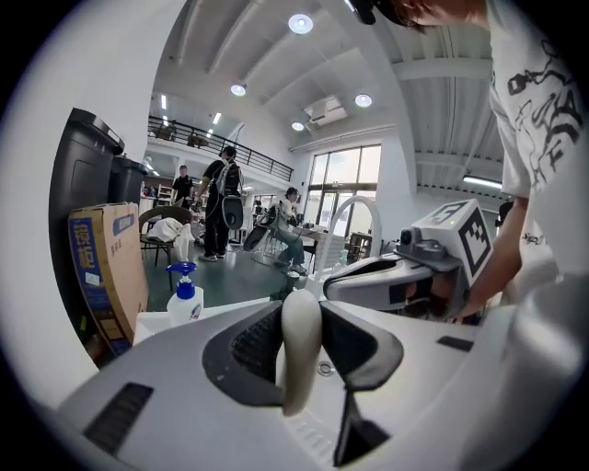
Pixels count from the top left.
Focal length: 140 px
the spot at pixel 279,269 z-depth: 2.1 m
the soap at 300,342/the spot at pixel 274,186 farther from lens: the spot at pixel 274,186
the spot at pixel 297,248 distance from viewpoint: 2.1 m
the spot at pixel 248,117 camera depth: 4.4 m
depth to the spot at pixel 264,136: 5.2 m
